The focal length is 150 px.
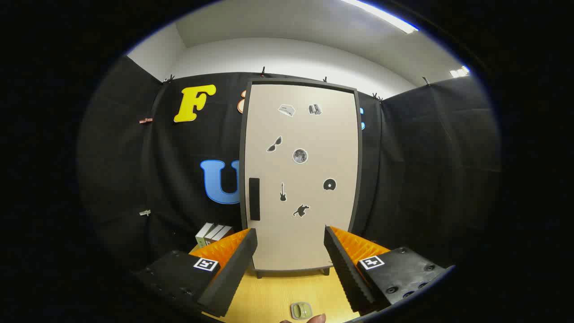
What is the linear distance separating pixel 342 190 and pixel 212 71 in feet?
4.55

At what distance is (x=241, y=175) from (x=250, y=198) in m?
0.08

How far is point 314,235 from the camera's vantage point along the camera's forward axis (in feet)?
1.49

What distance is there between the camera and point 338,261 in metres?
0.10

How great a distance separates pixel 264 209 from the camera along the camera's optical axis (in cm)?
42.5

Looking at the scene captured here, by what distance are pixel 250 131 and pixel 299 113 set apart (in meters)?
0.16

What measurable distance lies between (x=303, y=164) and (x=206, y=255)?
372mm

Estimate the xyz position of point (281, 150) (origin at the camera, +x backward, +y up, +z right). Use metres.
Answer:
(-0.419, 0.057, -0.024)

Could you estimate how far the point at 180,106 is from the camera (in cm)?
77.5

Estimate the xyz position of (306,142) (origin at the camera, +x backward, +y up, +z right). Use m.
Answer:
(-0.426, 0.083, 0.047)

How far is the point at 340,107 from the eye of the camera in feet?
1.42

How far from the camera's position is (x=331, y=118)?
16.97 inches

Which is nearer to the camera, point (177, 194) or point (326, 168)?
point (326, 168)

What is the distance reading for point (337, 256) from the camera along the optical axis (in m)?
0.11

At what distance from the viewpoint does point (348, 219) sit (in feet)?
1.51

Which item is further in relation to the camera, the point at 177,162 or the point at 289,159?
the point at 177,162

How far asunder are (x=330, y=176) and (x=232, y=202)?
27.02 inches

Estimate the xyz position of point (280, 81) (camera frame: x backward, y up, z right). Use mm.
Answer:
(-390, 311, -31)

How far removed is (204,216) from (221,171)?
379mm

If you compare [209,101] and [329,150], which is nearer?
[329,150]

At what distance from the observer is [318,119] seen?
426mm
